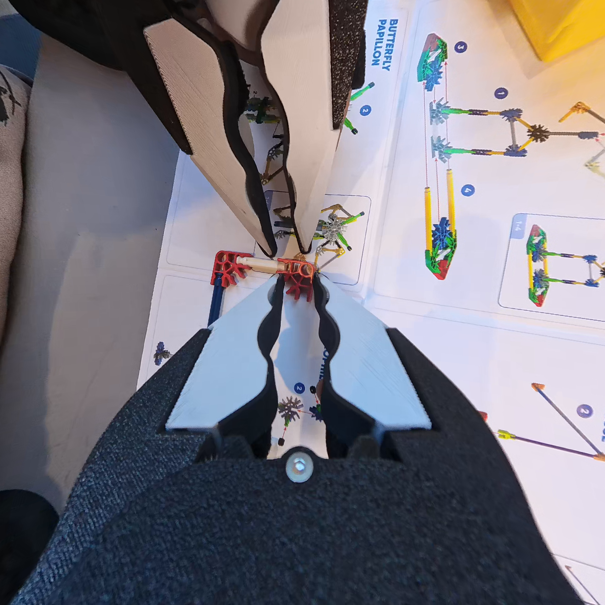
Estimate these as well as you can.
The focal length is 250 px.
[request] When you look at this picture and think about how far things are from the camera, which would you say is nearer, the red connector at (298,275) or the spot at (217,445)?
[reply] the spot at (217,445)
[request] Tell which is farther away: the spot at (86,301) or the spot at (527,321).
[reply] the spot at (86,301)
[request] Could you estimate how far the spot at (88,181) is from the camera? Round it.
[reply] 8 inches
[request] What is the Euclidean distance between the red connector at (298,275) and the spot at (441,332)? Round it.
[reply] 3 inches
